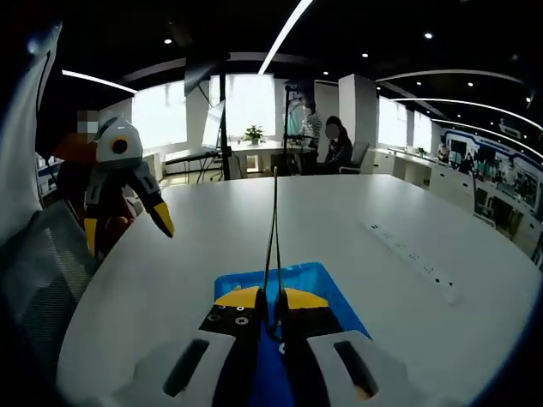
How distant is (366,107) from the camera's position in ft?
11.06

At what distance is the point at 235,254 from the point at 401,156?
322.7cm

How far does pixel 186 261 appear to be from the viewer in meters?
0.27

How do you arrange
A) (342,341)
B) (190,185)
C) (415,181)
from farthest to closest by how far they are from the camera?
(415,181) > (190,185) > (342,341)

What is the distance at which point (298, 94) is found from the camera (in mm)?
1649

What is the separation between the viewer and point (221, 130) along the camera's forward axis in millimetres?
882

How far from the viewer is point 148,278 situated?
8.65 inches

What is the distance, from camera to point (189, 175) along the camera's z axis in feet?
13.22

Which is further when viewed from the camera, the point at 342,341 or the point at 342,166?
the point at 342,166

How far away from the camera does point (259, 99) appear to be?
3.79 meters

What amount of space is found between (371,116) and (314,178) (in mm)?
3988

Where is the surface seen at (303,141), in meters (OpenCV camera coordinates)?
(0.408, -0.800, 2.228)

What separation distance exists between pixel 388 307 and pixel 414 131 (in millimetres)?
6468

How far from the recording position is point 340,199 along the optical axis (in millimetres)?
531

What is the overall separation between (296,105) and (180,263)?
1.91m

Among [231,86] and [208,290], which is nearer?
[208,290]

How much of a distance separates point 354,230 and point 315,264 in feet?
0.69

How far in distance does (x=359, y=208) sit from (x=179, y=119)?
4.56 metres

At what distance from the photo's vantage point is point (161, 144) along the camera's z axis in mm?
3757

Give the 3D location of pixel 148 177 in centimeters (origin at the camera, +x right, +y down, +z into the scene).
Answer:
(-18.2, -3.9, 22.3)

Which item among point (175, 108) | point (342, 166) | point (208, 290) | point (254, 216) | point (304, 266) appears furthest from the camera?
point (175, 108)

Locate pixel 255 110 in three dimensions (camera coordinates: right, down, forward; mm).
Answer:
(-385, -2175, 3853)

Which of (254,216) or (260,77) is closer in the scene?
(254,216)
